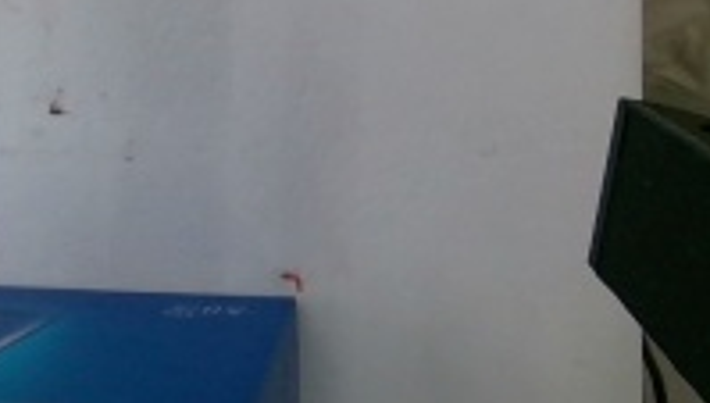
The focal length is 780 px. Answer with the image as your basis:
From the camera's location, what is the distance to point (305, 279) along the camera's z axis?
1.160 feet

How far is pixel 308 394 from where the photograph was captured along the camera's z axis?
1.182 ft

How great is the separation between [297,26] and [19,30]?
0.436 feet

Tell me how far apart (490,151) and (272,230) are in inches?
3.95

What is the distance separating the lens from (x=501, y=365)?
1.168 feet

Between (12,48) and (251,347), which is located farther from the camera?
(12,48)

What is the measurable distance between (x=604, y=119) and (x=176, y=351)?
0.653 ft

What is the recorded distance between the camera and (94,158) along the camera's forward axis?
34.9 centimetres

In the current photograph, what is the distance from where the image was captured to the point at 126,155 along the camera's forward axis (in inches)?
13.71

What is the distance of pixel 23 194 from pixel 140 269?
0.068 m

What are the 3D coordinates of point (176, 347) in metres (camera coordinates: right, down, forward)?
(-0.064, 0.052, 0.277)

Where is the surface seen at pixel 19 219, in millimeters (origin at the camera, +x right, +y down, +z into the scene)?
(-161, 9, 354)

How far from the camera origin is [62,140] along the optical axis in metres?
0.348

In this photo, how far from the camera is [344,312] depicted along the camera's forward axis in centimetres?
35.5

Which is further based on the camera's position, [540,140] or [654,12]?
[654,12]

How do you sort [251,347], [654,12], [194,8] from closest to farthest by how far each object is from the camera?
[251,347], [194,8], [654,12]

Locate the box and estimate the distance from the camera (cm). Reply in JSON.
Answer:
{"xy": [123, 386], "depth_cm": 23.8}

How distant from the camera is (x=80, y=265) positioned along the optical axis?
1.168 feet
